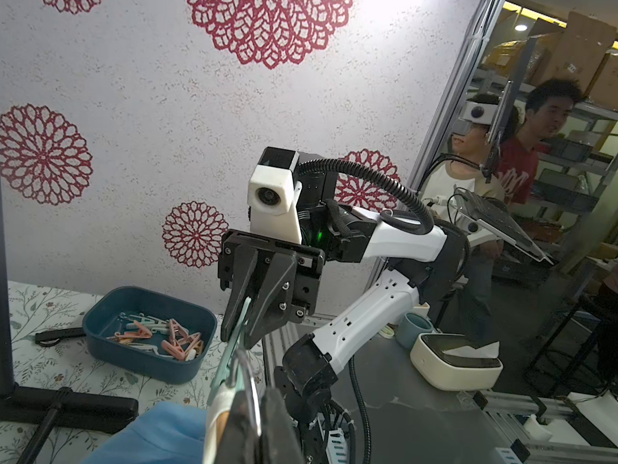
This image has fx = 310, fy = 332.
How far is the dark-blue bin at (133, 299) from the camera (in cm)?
65.0
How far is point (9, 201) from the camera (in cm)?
70.4
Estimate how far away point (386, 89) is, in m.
0.700
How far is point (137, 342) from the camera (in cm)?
64.2
